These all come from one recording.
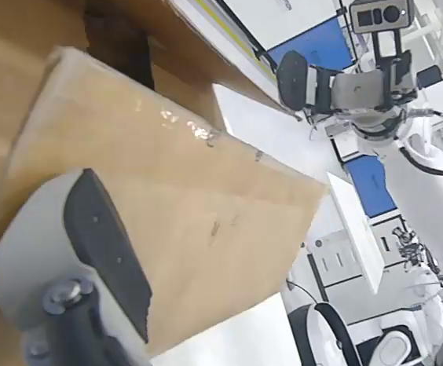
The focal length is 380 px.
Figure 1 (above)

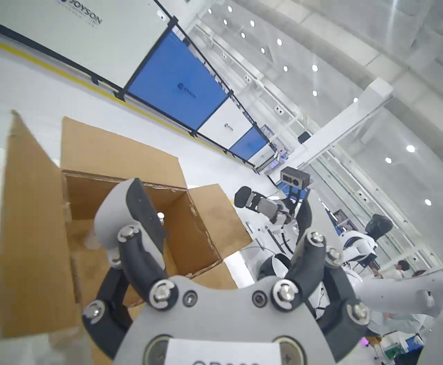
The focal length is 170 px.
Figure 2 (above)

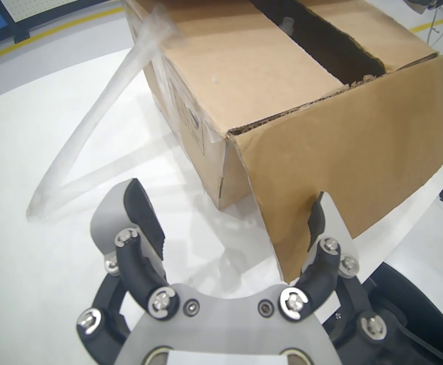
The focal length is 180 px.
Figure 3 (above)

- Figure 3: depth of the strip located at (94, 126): 17 cm
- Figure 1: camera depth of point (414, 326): 172 cm
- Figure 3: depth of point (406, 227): 25 cm
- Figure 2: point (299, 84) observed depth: 586 cm
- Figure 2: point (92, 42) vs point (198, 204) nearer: point (198, 204)
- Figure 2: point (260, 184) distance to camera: 547 cm
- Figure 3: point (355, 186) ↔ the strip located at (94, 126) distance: 24 cm
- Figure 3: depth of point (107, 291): 7 cm
